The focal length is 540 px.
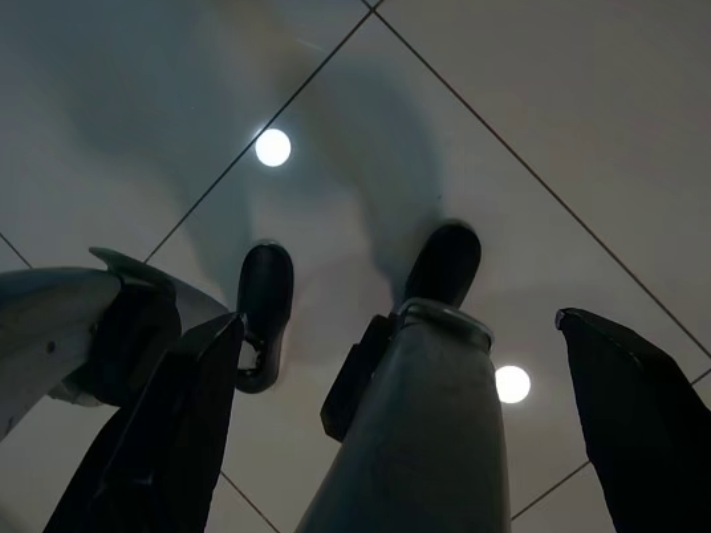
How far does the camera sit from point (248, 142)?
67.4 centimetres

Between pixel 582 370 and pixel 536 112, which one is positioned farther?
pixel 536 112

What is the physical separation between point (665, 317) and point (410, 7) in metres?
0.474

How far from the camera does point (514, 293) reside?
648 millimetres

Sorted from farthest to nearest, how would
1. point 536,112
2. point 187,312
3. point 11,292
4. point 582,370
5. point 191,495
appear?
point 536,112, point 187,312, point 11,292, point 582,370, point 191,495

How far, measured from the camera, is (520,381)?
66.3 cm

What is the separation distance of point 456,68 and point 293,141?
217 mm

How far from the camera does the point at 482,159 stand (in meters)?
0.628

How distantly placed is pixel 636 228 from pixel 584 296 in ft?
0.322

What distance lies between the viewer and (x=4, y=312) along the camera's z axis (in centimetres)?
24.9

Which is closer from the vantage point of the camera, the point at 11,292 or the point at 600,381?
the point at 600,381

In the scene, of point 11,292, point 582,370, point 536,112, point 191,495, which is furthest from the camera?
point 536,112

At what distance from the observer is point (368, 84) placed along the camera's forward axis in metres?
0.636

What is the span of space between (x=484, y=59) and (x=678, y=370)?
593 mm

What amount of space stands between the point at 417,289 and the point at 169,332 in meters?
0.330

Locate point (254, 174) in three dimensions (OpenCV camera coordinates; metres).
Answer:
(-0.131, -0.119, 0.679)

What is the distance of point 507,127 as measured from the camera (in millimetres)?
617

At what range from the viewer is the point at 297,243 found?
68.6 cm

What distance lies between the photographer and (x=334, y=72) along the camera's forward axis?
0.640 metres

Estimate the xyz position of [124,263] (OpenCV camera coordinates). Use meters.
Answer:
(-0.163, -0.002, 0.373)

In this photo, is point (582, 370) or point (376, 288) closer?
point (582, 370)

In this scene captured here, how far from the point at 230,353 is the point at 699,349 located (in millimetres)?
676

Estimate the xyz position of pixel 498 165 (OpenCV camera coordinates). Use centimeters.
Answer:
(16.9, -12.1, 62.6)
